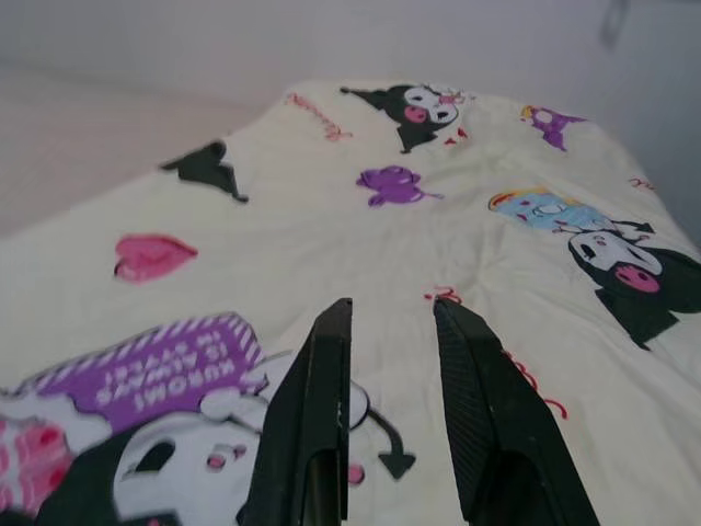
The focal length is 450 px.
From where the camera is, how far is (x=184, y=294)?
34.9 cm

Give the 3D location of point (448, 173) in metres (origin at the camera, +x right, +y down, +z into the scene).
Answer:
(0.134, -0.116, 0.613)

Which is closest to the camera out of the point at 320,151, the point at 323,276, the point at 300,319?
the point at 300,319

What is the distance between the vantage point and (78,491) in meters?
0.23

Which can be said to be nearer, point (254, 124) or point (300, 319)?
point (300, 319)

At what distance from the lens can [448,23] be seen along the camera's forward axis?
0.82 meters

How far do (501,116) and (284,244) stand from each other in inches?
20.82

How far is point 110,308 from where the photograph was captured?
0.33 m

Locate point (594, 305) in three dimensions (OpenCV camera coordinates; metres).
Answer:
(0.212, 0.041, 0.386)

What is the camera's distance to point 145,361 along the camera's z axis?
28.9 centimetres

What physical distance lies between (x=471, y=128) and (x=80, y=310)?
2.054 ft

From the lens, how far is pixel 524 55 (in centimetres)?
81.6

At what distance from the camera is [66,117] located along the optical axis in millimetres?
804

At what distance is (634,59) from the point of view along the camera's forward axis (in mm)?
792

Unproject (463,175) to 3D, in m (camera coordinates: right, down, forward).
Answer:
(0.155, -0.113, 0.611)

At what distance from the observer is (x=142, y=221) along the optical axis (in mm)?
425

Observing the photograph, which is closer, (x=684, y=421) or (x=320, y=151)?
(x=684, y=421)

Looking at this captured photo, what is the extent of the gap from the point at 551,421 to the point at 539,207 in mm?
520

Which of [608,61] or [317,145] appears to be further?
[608,61]

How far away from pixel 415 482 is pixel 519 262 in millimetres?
259

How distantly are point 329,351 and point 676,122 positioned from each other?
3.236 ft

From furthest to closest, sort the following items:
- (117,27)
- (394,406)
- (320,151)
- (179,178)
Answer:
(117,27) > (320,151) > (179,178) > (394,406)

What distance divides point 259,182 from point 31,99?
2.113 ft
